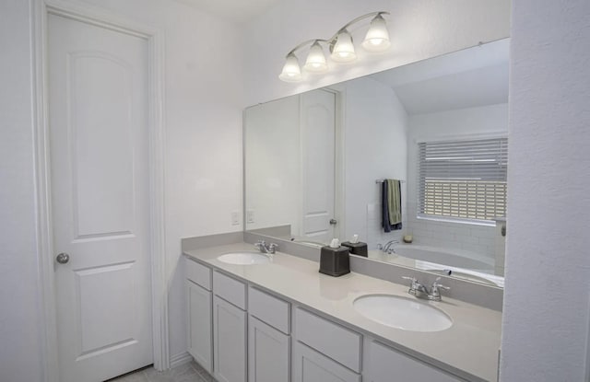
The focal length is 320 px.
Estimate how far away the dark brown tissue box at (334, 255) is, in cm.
175.1
